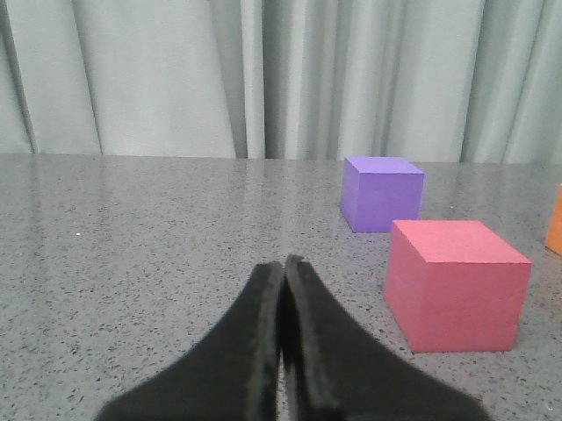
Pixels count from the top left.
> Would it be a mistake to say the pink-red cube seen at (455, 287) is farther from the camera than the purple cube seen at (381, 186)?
yes
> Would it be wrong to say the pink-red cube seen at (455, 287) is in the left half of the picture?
yes
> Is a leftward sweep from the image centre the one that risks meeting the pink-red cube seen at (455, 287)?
no
